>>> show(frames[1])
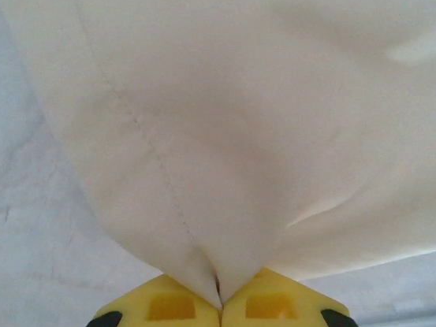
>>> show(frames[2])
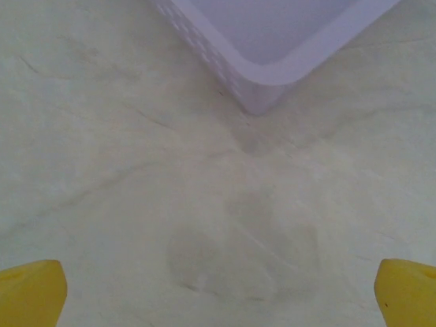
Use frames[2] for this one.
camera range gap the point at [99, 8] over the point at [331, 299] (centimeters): 4.4
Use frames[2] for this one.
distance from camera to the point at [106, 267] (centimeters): 19.2
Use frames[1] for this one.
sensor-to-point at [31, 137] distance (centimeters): 10.5
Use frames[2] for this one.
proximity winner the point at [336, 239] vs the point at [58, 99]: point at [336, 239]
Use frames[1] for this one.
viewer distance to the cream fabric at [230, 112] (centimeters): 10.2
